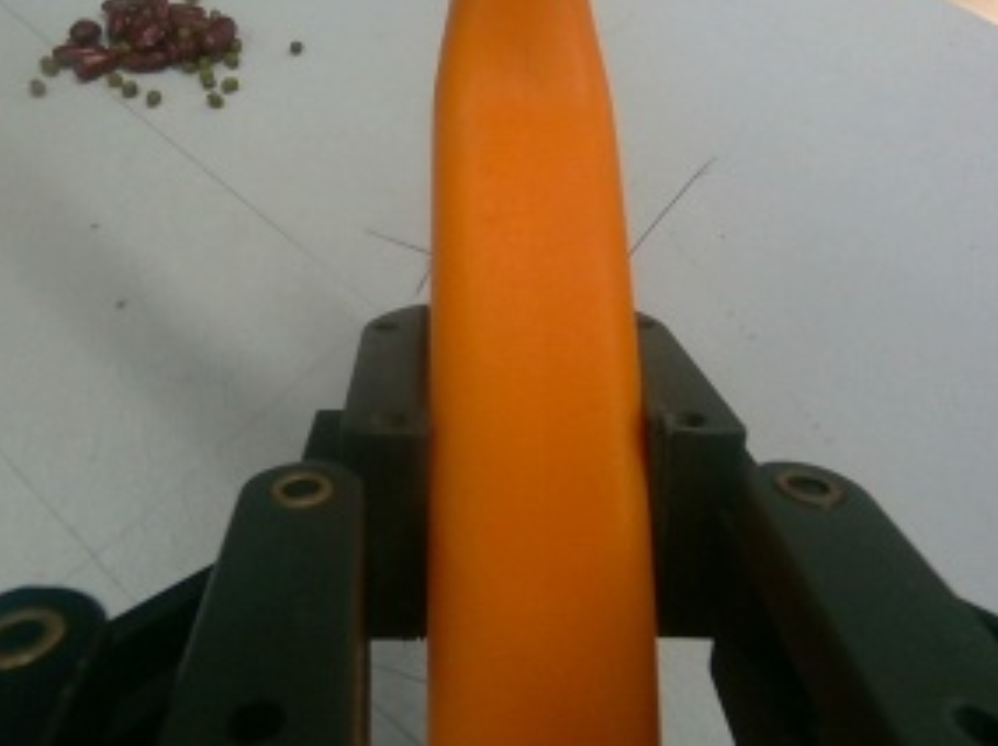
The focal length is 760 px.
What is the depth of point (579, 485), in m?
0.077
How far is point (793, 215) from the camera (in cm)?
25.3
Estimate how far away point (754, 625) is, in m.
0.069
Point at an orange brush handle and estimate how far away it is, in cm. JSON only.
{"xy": [541, 544], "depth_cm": 7.5}
